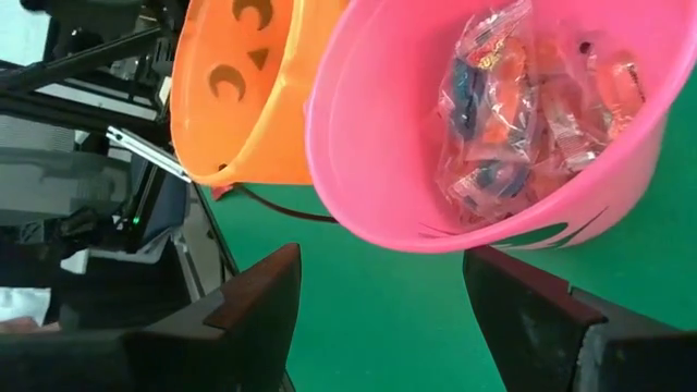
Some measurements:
Query: Still short of the pink bucket at (376, 132) after the jaws advance 0.1 meters straight ahead?
a) No
b) Yes
Result: a) No
Query: does the gripper's pointing line pass within 0.01 meters of the pink bucket at (376, 132)
a) Yes
b) No
Result: b) No
